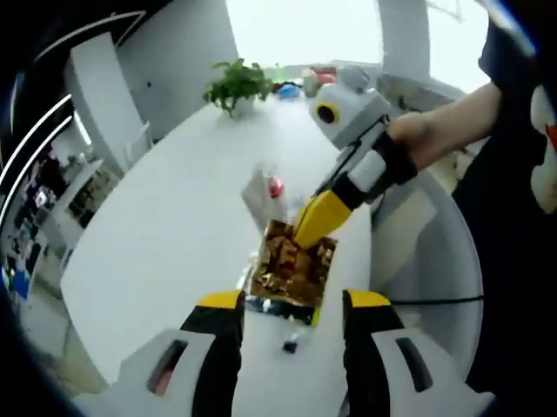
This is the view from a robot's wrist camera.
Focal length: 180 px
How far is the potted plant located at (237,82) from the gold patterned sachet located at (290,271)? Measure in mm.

949 mm

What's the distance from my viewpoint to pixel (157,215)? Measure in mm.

497 mm

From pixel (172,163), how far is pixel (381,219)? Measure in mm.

819 mm

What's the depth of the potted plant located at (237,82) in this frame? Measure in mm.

757 mm

